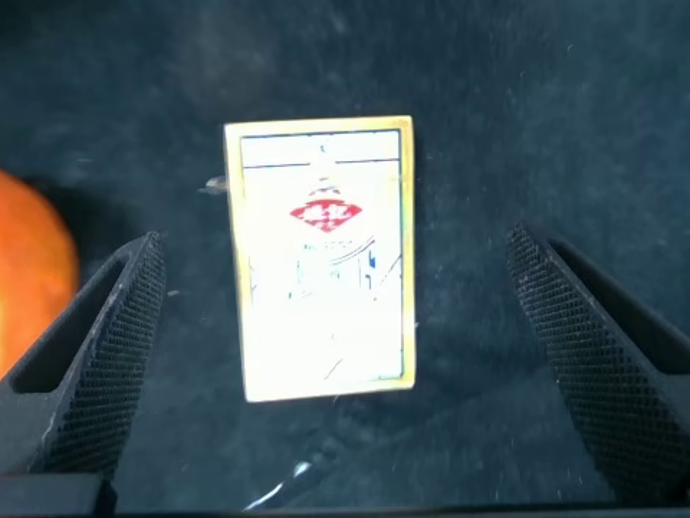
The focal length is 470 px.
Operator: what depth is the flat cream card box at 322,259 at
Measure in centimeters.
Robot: 16.0cm.
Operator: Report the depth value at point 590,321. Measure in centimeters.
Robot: 9.1cm.
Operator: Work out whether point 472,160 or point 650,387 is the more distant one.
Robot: Point 472,160.
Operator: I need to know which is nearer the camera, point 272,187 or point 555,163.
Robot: Point 272,187.
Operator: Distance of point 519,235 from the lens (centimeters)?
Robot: 11.7cm.
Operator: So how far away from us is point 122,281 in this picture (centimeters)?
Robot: 9.6cm.
